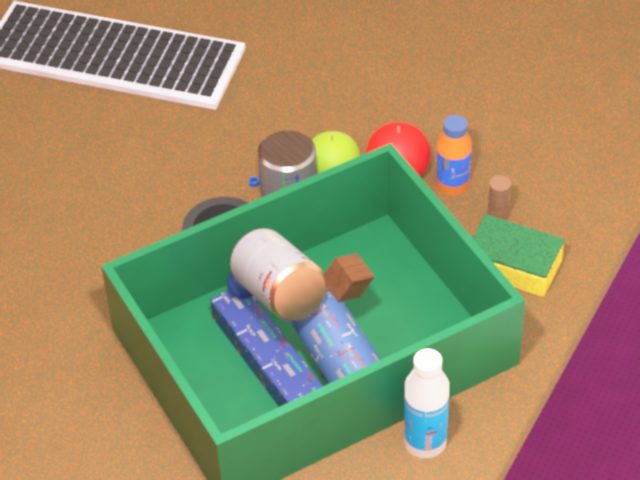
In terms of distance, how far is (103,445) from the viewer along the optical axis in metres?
2.024

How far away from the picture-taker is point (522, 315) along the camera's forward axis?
6.621ft

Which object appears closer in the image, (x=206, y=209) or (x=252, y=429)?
(x=252, y=429)

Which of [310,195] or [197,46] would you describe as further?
[197,46]

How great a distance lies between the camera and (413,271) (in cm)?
218.8

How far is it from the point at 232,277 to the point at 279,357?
0.117 meters

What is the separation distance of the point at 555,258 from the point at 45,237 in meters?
0.655

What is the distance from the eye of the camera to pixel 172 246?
81.81 inches

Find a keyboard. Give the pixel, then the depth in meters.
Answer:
[117,54], 2.455 meters

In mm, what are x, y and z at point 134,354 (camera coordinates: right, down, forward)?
(-222, 137, 2080)

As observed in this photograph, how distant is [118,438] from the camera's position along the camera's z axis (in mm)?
2030

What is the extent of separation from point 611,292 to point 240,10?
41.34 inches

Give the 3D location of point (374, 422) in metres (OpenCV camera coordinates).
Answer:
(0.063, 0.211, 2.008)

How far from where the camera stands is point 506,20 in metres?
2.509

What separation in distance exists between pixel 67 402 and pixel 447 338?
463 mm

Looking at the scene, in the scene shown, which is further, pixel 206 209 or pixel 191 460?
pixel 206 209

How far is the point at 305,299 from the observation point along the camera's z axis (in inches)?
78.20

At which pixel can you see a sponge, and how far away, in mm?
[521,253], 2153 mm

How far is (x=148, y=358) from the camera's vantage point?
2.017 m
